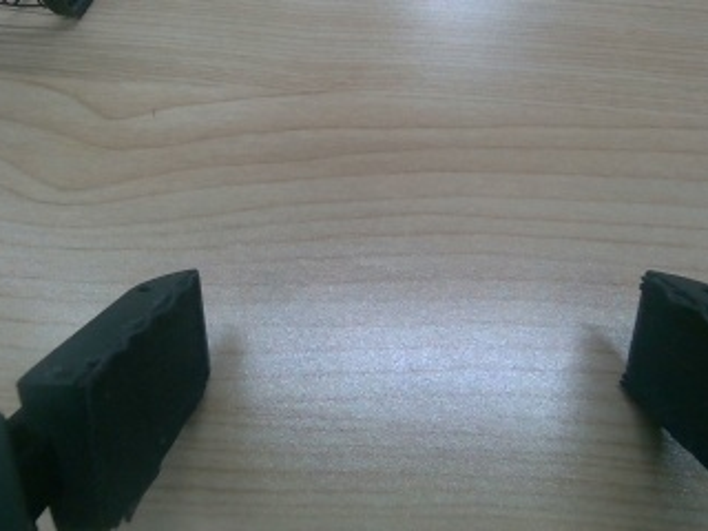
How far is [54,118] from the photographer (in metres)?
0.14

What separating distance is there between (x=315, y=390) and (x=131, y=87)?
0.350 ft

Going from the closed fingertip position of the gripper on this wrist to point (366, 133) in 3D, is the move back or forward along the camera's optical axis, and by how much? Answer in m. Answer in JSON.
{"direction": "forward", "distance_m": 0.022}

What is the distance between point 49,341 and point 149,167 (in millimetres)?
50

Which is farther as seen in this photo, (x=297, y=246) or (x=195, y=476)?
(x=297, y=246)

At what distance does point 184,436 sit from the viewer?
0.10m

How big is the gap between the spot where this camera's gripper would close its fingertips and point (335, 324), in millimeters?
19

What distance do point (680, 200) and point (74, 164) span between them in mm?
161

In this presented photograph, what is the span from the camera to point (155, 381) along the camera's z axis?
7.3cm

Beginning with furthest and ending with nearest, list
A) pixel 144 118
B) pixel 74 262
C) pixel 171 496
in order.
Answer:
pixel 144 118, pixel 74 262, pixel 171 496

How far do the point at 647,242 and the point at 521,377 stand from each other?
0.05 meters

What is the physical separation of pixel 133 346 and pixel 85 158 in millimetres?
87

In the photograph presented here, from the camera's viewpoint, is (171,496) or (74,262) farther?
(74,262)

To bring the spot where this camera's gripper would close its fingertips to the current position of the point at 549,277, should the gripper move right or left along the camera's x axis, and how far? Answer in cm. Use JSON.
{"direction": "right", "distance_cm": 3.3}

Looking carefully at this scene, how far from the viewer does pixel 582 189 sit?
12.4 centimetres

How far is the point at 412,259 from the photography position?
4.55 inches

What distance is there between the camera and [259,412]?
0.330 ft

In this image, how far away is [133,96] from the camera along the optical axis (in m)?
0.14

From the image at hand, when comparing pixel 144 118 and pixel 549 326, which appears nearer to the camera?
pixel 549 326

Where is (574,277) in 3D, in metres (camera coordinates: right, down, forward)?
(0.053, 0.003, 0.112)

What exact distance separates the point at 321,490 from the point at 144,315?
0.05 m

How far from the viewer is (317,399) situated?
0.10 meters

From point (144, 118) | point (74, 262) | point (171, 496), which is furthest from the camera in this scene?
point (144, 118)

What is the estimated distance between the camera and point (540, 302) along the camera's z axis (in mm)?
110

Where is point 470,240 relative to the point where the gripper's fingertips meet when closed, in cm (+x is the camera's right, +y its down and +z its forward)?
(1.5, -1.3, 0.6)

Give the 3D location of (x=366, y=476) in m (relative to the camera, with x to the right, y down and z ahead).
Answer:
(0.002, 0.041, 0.094)

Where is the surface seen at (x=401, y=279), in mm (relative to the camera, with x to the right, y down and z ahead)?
(11, 3, 113)
